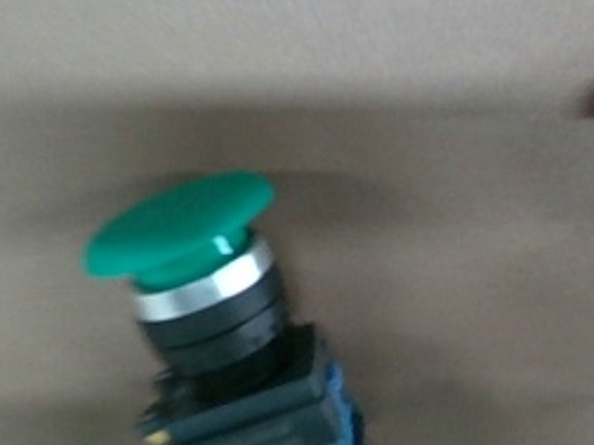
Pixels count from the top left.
What's the physical length of the green-capped button in centimeters? Round it. Spell it out.
Four centimetres
I want to know how far the green-capped button is from the camera. [centimeters] Round it. Spell it out.
Eighteen centimetres
